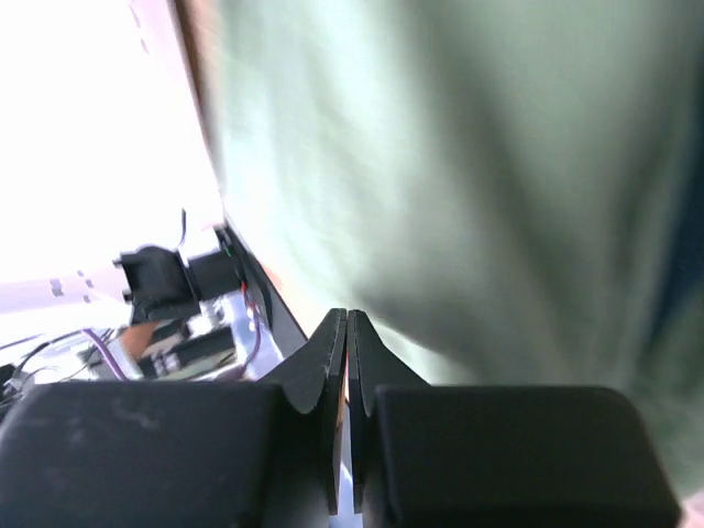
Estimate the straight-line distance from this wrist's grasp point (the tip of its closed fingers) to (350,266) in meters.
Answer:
0.094

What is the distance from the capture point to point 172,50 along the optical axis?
15.86 inches

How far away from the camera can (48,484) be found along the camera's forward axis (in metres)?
0.030

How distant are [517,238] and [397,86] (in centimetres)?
7.0

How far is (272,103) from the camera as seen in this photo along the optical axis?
273 millimetres

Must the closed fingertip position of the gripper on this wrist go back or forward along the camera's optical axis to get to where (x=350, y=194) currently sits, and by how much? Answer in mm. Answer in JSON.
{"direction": "forward", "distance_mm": 62}

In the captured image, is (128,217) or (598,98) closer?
(598,98)

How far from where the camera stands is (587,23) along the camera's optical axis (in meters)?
0.089

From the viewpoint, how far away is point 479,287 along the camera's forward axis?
0.474 ft

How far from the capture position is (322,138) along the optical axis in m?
0.220

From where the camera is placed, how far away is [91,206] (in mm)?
733

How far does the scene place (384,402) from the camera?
0.035 metres

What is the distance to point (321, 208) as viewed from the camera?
0.827 ft

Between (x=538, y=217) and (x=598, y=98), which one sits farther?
(x=538, y=217)

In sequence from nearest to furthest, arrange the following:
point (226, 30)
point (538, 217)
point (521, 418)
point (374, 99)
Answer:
point (521, 418)
point (538, 217)
point (374, 99)
point (226, 30)

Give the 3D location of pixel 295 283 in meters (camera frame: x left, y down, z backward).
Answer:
(0.050, 0.017, -0.371)

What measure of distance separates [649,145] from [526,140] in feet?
0.103

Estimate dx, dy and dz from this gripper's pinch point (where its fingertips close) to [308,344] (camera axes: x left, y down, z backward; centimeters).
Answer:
(0.8, 0.2, 4.5)

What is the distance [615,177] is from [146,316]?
1.621ft

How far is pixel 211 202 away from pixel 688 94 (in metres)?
0.534

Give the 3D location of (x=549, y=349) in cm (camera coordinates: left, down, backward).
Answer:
(-5.7, 2.5, -12.4)

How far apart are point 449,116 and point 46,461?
129 mm

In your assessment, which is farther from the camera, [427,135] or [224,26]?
[224,26]

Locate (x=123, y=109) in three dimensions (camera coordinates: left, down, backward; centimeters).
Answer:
(36.5, -24.5, -67.7)

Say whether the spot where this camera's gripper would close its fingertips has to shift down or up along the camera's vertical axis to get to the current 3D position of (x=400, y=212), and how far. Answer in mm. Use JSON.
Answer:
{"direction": "up", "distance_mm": 38}

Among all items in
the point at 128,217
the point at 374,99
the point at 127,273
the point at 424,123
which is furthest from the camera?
the point at 128,217

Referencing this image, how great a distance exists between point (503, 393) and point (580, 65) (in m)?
0.088
